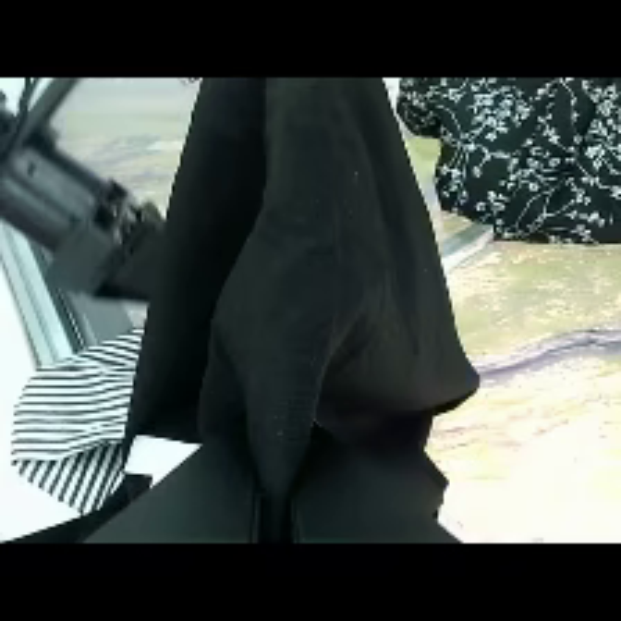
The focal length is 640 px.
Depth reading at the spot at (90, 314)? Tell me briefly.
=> 704 millimetres or so.
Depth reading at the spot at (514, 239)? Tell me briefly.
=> 566 millimetres or so.
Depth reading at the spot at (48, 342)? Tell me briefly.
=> 702 millimetres or so.
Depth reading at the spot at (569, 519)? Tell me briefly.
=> 435 millimetres or so.
